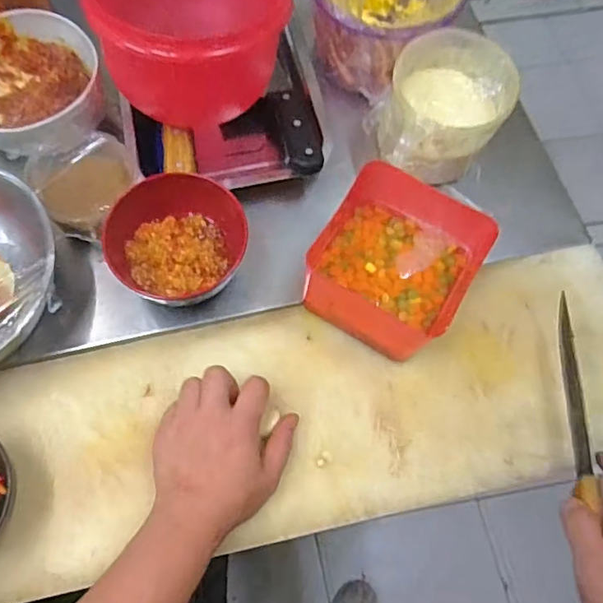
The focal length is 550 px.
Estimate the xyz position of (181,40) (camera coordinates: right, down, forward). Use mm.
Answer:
(-108, -233, 488)

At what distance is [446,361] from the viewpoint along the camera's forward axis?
0.525 metres

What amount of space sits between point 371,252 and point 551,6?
1.947 m

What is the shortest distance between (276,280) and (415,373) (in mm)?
156

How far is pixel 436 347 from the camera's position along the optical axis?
0.529 metres

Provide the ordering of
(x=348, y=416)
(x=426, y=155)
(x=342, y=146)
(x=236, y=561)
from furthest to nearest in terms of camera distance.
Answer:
1. (x=236, y=561)
2. (x=342, y=146)
3. (x=426, y=155)
4. (x=348, y=416)

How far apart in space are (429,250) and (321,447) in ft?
0.656

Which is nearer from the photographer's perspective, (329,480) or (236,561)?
(329,480)

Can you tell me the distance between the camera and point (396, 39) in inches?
21.64

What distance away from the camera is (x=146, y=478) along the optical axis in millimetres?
447

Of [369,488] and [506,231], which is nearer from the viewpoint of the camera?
[369,488]

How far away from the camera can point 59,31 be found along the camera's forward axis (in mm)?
567

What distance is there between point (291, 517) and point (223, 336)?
0.171 m

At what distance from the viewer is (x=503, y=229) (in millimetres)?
644

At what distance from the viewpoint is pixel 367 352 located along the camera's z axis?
51.5cm

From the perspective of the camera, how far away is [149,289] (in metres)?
0.490

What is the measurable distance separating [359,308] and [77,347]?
10.24 inches

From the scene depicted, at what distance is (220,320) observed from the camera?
51.6cm

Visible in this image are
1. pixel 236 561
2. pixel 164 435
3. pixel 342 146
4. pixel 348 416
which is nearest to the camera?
pixel 164 435

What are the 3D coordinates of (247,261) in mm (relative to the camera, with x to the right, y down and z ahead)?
(-53, -39, 530)

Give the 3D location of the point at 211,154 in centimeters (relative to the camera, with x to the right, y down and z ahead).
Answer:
(-10.6, -17.3, 64.3)

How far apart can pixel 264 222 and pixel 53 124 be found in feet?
0.739

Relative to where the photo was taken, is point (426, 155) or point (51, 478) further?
point (426, 155)
